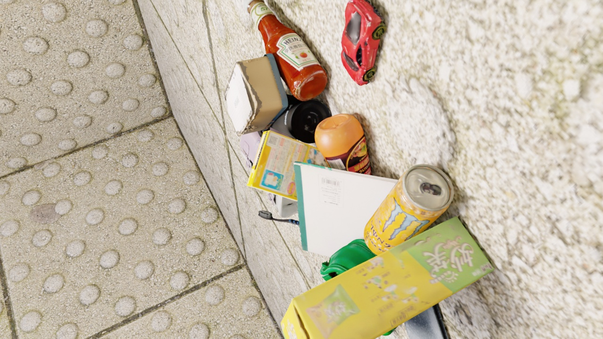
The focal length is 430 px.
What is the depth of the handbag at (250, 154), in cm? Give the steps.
Edges: (248, 133), (288, 217)
Actual size ≈ 19.6 cm
Size in pixels = √((288 - 248)² + (217 - 133)²) = 93 px
Distance from the camera = focal length · actual size / size in pixels = 430 · 19.6 / 93 = 90.6 cm
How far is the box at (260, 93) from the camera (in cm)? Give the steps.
Edges: (245, 60), (263, 130)
Actual size ≈ 11.3 cm
Size in pixels = √((263 - 245)² + (130 - 60)²) = 72 px
Distance from the camera = focal length · actual size / size in pixels = 430 · 11.3 / 72 = 67.5 cm
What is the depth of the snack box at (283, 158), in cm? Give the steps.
Edges: (259, 143), (328, 166)
Actual size ≈ 11.0 cm
Size in pixels = √((328 - 259)² + (166 - 143)²) = 73 px
Distance from the camera = focal length · actual size / size in pixels = 430 · 11.0 / 73 = 64.8 cm
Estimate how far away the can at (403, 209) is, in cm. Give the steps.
Edges: (442, 171), (372, 252)
Actual size ≈ 12.6 cm
Size in pixels = √((442 - 372)² + (252 - 171)²) = 107 px
Distance from the camera = focal length · actual size / size in pixels = 430 · 12.6 / 107 = 50.6 cm
